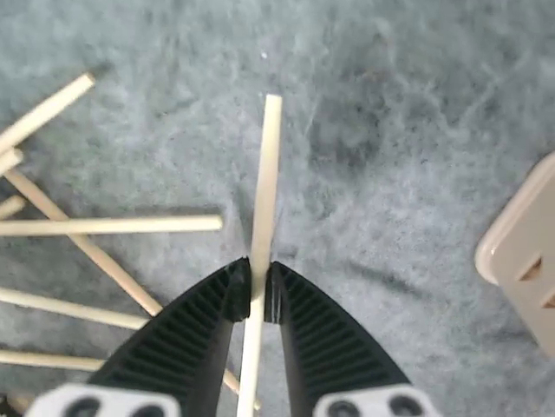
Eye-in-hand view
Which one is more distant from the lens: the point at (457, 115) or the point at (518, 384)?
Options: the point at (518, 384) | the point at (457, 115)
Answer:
the point at (518, 384)
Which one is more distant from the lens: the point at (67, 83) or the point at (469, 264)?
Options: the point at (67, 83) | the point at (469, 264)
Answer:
the point at (469, 264)
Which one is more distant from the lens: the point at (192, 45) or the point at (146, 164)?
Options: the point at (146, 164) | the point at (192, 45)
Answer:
the point at (146, 164)
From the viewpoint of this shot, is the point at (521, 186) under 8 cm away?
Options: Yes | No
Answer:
No
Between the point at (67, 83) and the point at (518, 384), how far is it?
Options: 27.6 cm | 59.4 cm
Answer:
27.6 cm
